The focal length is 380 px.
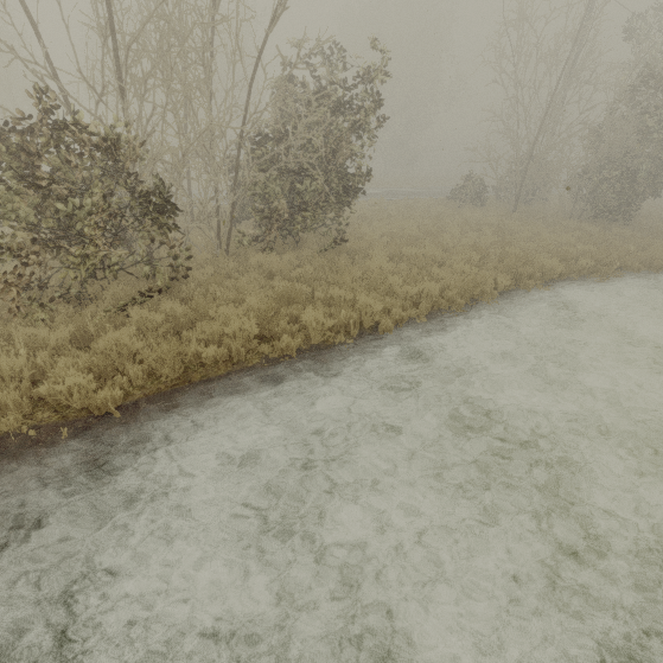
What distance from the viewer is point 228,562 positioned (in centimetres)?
351

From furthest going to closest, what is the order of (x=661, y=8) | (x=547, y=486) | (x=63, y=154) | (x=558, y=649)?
(x=661, y=8)
(x=63, y=154)
(x=547, y=486)
(x=558, y=649)

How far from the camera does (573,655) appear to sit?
3182 millimetres

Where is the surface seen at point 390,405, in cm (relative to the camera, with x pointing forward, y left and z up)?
(575, -89, -112)

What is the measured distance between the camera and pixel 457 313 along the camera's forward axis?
28.8 ft

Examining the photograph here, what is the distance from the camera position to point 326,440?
497 centimetres

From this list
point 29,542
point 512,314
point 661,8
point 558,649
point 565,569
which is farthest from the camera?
point 661,8

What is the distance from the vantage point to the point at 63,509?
377 centimetres

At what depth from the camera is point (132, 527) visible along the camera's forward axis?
3.68 m

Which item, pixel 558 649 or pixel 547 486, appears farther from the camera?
pixel 547 486

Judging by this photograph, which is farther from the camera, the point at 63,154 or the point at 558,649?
the point at 63,154

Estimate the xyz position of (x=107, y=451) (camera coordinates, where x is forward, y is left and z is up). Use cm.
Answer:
(445, 268, -143)

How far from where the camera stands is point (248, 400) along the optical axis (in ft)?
18.1

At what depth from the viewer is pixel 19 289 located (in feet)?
18.9

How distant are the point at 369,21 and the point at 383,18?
5.05 ft

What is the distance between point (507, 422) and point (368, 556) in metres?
3.09

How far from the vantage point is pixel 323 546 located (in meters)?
3.76

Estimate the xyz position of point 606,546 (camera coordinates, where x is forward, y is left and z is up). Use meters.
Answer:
(4.12, -2.96, -2.32)

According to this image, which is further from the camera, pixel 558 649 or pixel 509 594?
pixel 509 594

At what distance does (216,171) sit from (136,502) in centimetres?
793

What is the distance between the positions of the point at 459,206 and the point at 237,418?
22012 mm
